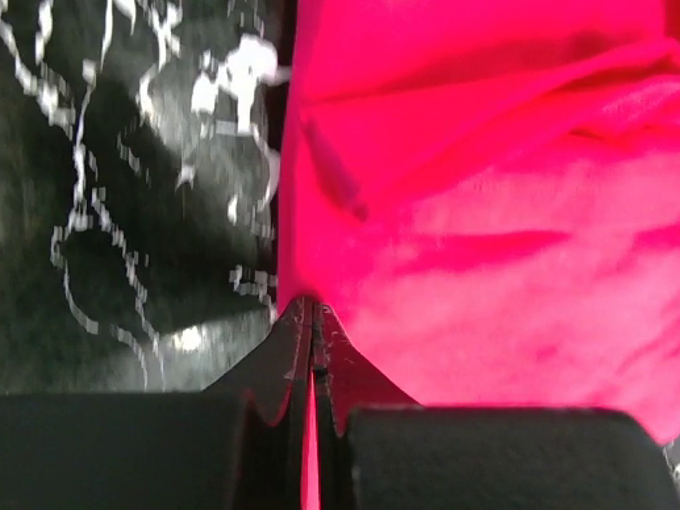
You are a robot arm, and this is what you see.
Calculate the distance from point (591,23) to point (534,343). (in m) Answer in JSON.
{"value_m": 0.116}
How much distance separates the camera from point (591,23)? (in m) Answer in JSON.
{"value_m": 0.162}
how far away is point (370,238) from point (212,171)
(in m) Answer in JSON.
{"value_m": 0.049}
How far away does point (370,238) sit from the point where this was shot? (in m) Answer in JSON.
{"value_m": 0.151}
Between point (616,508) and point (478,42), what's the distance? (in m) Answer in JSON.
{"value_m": 0.142}
